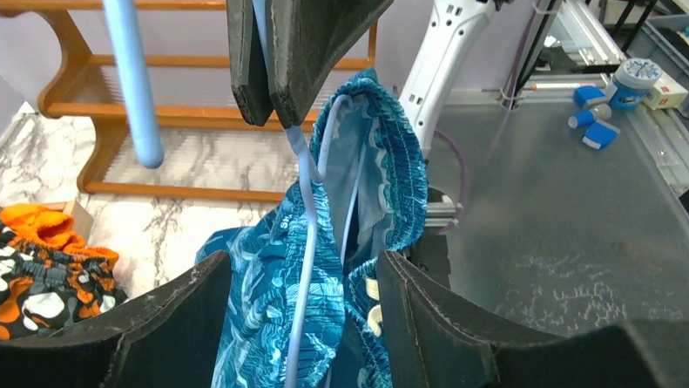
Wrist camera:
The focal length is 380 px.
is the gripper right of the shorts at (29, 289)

Yes.

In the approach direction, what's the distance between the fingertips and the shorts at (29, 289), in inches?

5.2 in ahead.

